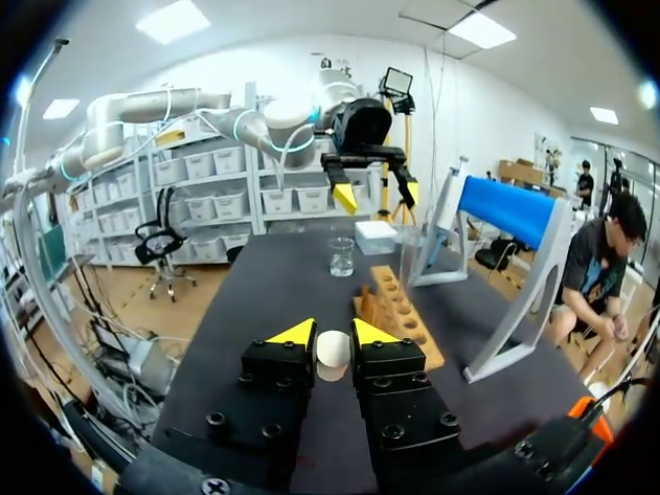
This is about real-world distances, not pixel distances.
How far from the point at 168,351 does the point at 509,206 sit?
5.779ft

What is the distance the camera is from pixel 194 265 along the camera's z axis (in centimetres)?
218.5

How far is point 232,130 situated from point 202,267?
205.7 cm

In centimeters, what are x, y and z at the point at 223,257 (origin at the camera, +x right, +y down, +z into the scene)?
(-108.3, 11.1, 206.0)

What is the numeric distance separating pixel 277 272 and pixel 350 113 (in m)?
0.439

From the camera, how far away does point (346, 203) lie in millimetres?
271

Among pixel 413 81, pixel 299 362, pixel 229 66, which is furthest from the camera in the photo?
pixel 413 81

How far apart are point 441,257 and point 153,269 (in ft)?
9.571

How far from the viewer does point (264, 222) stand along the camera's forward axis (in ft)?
6.630

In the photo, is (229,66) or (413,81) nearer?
(229,66)

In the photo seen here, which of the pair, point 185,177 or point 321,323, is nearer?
point 321,323

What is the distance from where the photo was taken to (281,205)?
1956 millimetres

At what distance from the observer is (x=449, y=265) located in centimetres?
57.6

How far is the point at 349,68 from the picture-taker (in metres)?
1.885

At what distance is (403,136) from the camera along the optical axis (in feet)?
7.341

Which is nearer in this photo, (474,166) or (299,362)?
(299,362)

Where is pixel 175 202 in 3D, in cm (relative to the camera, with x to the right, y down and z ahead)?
(-153.8, -43.2, 176.7)

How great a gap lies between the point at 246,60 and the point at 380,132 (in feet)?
8.678

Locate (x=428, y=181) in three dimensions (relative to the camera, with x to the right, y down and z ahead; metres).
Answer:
(1.220, -0.815, 2.468)

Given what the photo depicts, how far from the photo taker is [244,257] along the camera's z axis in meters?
0.662

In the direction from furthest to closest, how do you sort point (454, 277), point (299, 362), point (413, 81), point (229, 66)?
point (413, 81) → point (229, 66) → point (454, 277) → point (299, 362)

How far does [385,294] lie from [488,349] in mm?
187

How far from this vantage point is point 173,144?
1588 millimetres
